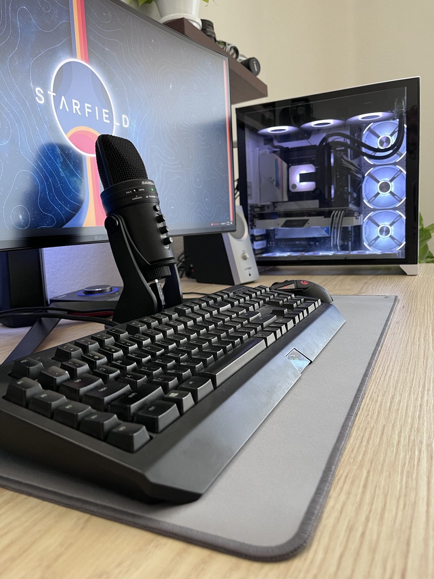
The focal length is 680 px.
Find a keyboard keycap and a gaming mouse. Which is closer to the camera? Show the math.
Keyboard keycap: pixel (233, 361), depth ≈ 66.0 cm
Gaming mouse: pixel (304, 289), depth ≈ 100.3 cm
Comparison: 66.0 < 100.3
Closer to the camera: keyboard keycap
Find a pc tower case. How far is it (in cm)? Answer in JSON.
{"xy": [334, 176], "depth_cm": 155.0}
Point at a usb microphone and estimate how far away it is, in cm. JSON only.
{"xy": [135, 230], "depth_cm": 87.5}
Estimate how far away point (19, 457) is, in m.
0.588
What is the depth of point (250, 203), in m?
1.627
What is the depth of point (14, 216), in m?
0.839
